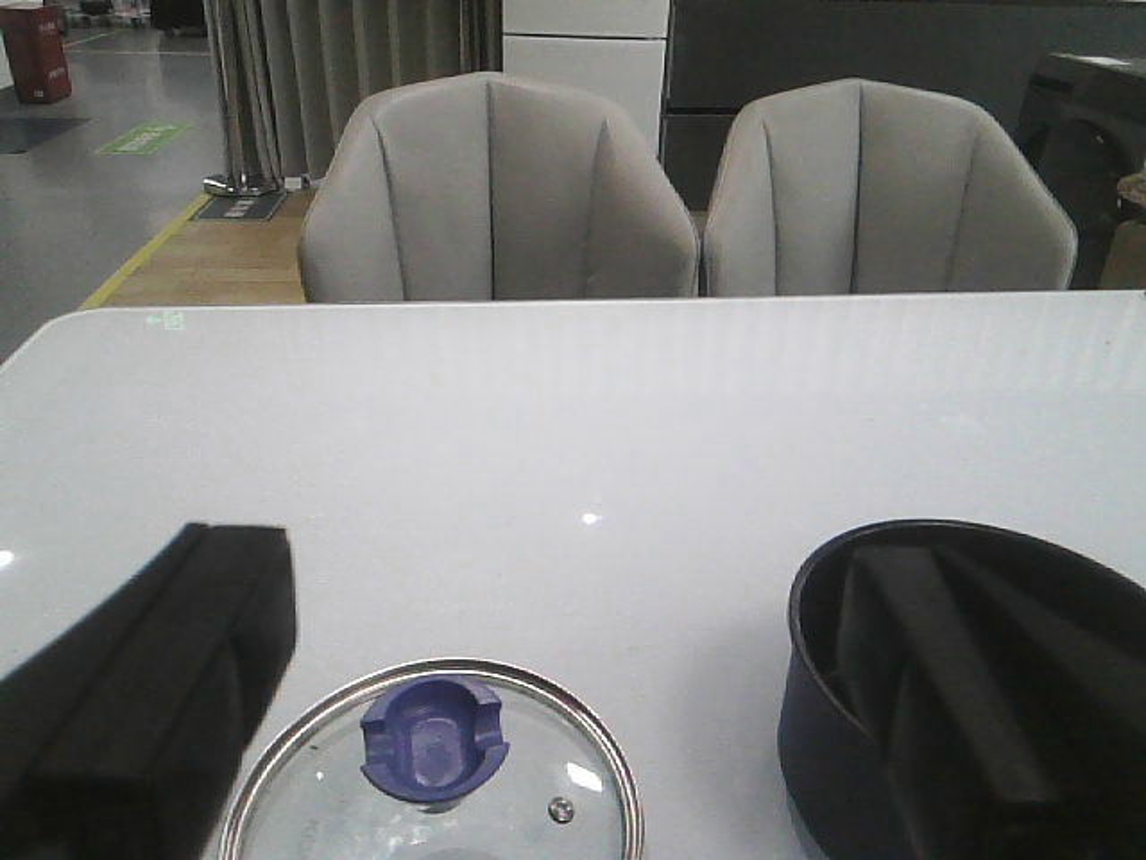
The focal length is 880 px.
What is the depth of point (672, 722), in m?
0.425
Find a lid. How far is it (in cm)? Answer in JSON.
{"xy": [448, 760], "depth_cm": 34.6}
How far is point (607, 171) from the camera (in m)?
1.110
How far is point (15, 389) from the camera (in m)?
0.702
